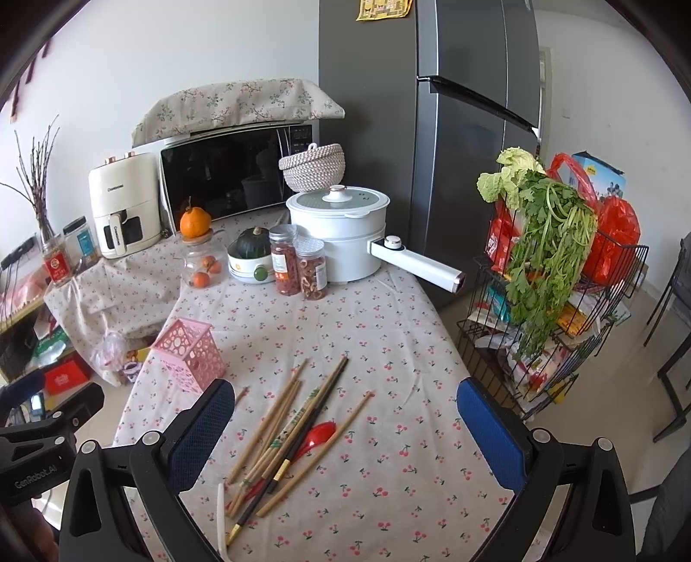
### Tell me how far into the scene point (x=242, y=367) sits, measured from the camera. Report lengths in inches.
Approximately 16.6 inches.

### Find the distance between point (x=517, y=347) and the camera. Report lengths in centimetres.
44.3 centimetres or so.

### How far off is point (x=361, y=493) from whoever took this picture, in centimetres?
I'd estimate 25.5 centimetres.

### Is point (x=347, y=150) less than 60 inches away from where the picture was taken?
yes

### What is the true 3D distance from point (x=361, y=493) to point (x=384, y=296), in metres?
Roughly 0.408 metres.

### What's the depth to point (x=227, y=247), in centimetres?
Estimated at 64.9 centimetres.

